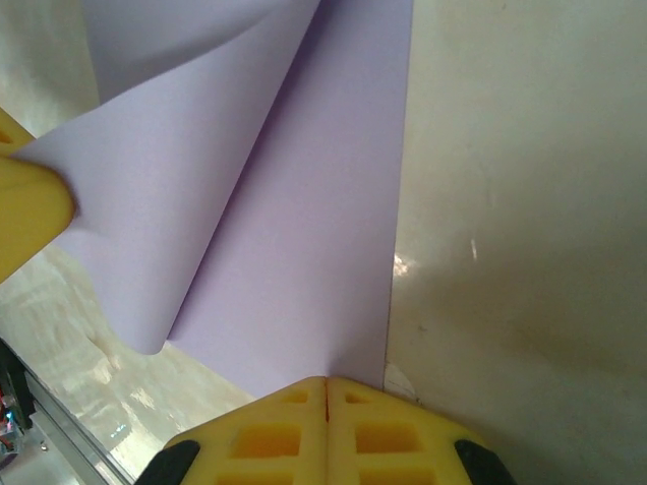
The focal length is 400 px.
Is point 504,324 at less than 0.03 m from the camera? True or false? false
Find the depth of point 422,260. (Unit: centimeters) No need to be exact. From the lens, point 422,260 is about 7 cm away.
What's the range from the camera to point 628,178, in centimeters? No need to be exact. Point 628,178 appears at a camera distance of 5 cm.
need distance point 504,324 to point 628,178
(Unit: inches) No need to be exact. A straight line from point 504,324 to point 628,178 would be 1 in long.
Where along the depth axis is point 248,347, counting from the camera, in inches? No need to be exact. The camera is separated from point 248,347 by 4 in.
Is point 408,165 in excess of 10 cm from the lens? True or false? false
